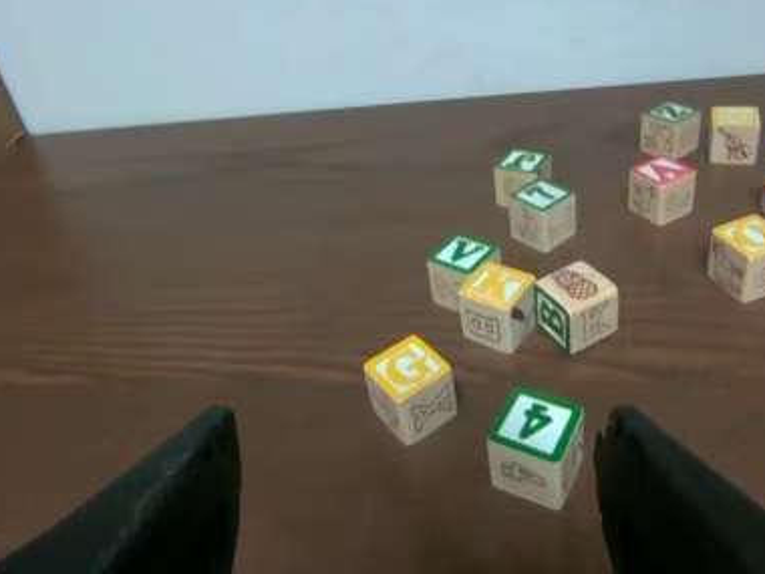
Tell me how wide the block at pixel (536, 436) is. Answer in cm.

I'd estimate 3.7 cm.

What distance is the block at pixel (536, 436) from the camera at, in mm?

Depth: 253 mm.

